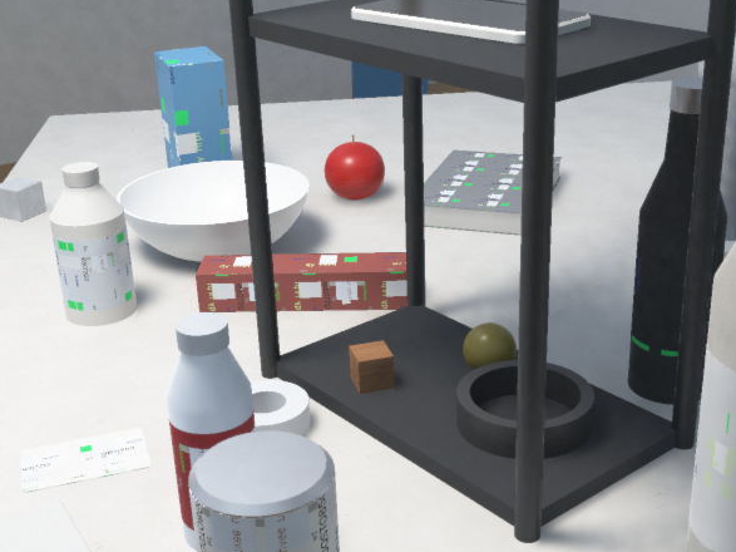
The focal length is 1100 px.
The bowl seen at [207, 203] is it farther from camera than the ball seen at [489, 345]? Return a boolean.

true

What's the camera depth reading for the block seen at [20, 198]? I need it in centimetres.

about 119.8 cm

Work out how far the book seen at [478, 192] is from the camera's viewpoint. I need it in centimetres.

about 116.7 cm

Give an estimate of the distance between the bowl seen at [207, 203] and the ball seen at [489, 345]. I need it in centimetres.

about 47.2 cm

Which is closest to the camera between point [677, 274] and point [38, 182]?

point [677, 274]

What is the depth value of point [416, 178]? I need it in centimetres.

about 89.6 cm

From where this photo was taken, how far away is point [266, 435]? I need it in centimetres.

about 57.8 cm

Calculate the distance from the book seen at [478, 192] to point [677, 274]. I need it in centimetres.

about 42.5 cm

